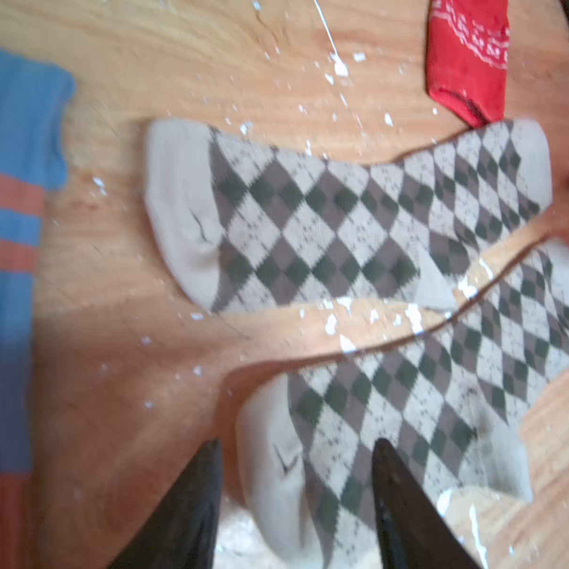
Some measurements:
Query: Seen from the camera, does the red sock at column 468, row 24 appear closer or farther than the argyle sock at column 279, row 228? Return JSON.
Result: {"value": "farther"}
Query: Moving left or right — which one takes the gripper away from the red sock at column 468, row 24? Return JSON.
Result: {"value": "left"}
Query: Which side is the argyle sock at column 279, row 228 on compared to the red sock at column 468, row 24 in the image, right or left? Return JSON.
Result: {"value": "left"}
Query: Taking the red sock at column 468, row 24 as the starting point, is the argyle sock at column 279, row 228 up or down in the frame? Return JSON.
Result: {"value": "down"}
